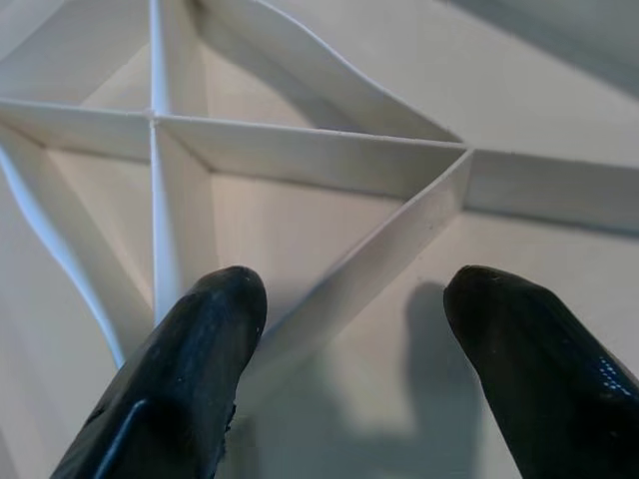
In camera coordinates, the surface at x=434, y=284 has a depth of 11.7 cm.
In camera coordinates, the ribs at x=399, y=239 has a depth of 11.3 cm.
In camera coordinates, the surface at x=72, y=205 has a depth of 16.1 cm.
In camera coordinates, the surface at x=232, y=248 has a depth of 14.0 cm.
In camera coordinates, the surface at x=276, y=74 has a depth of 15.9 cm.
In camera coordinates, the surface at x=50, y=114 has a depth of 15.4 cm.
